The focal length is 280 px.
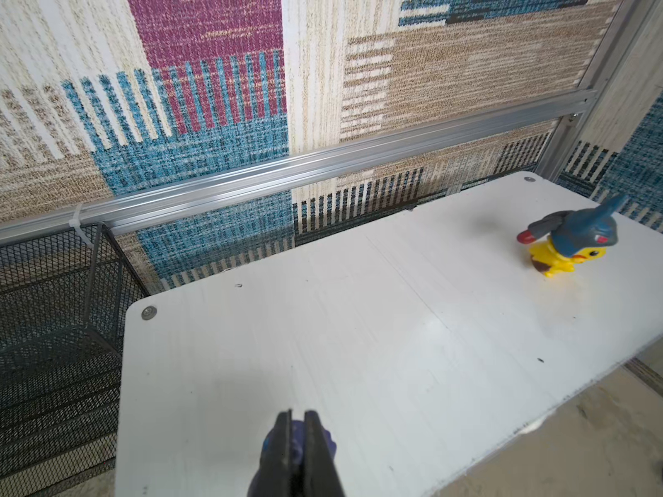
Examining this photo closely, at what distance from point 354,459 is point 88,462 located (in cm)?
46.8

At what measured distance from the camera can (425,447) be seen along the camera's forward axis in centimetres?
17.4

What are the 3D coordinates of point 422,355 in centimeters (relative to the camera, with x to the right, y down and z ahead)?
(6.4, 7.2, 21.3)

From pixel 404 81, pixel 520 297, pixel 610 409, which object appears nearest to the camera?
pixel 520 297

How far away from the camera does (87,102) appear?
0.742ft

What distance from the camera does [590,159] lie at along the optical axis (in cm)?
58.9

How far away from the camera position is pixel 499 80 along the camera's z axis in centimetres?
45.3

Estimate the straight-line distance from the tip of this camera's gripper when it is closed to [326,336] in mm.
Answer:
125

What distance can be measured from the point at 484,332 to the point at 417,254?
0.279 ft

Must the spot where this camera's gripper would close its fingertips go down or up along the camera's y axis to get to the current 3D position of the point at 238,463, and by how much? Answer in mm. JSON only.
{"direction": "down", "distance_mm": 69}

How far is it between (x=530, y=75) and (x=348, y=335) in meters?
0.508

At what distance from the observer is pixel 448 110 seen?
44.5 centimetres

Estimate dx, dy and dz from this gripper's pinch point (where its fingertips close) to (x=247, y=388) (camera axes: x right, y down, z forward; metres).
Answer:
(-0.046, 0.042, 0.093)

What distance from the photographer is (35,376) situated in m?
0.369

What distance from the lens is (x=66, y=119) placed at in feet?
0.741

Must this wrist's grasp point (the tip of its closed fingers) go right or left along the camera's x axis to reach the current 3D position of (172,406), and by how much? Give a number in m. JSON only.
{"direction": "left", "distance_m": 0.094}

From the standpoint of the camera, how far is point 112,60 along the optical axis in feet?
0.715

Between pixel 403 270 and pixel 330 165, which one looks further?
pixel 330 165

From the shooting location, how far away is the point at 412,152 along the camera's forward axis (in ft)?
1.346

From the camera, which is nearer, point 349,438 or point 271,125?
point 349,438

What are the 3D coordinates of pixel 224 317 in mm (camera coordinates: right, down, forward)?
(-91, 54, 225)

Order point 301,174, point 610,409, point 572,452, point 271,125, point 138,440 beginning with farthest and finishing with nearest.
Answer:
point 610,409, point 572,452, point 301,174, point 271,125, point 138,440

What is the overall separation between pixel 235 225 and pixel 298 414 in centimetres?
27.7

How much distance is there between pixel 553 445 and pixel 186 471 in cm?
58.1

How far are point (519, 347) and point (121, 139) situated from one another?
0.391 metres

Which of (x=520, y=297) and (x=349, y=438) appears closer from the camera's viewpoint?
(x=349, y=438)

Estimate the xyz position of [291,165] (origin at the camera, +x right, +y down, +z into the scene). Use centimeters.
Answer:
(-5.2, -9.6, 33.6)
